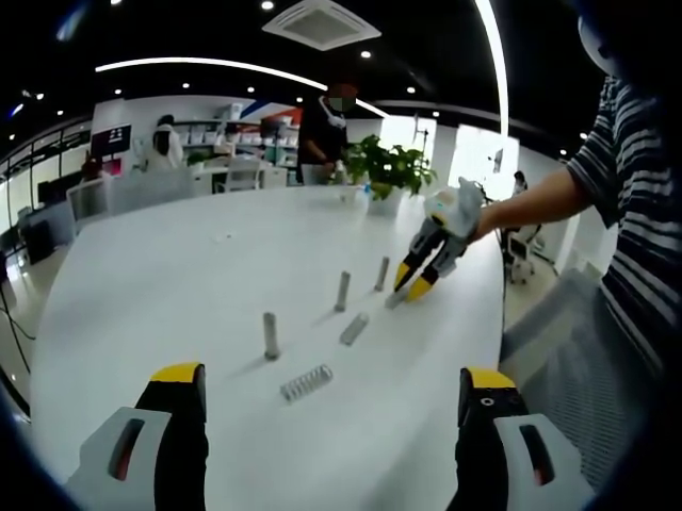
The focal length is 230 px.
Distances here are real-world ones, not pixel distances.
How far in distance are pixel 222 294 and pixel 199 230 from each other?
0.321m

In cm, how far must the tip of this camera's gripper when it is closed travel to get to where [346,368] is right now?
11.8

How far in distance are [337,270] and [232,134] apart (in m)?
4.929

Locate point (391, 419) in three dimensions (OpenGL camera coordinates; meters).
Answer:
(0.049, -0.143, -0.167)

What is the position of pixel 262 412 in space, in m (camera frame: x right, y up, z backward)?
(-0.066, -0.130, -0.159)

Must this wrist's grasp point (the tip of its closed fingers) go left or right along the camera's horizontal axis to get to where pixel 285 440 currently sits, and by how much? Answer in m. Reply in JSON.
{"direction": "left", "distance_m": 0.047}

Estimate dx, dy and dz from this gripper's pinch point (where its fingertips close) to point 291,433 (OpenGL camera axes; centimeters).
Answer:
(-4.2, -8.3, -3.1)

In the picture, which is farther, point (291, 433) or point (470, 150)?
point (470, 150)

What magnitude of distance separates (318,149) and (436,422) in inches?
61.73

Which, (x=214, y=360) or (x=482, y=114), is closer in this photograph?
(x=214, y=360)

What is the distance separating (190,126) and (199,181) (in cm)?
252.4

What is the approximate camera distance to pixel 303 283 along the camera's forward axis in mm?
361

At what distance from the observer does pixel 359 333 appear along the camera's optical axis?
27.3cm

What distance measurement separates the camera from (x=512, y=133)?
9.897ft

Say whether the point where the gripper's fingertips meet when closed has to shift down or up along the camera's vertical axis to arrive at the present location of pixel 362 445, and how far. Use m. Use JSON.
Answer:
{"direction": "down", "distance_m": 0.093}

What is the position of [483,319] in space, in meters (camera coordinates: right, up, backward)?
(0.247, -0.095, -0.320)

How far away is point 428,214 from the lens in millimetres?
294

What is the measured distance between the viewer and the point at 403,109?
4.415m

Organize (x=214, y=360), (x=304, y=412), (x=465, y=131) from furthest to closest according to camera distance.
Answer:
(x=465, y=131), (x=214, y=360), (x=304, y=412)

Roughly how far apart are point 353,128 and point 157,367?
20.867ft

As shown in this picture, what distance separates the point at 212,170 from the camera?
7.730 ft

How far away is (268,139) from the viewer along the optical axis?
135.73 inches

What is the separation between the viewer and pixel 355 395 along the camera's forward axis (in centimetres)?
19.1

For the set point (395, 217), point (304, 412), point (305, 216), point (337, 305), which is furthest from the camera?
point (395, 217)

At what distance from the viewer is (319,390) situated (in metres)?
0.192

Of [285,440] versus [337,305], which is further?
[337,305]

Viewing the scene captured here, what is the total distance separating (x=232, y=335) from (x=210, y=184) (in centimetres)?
274.7
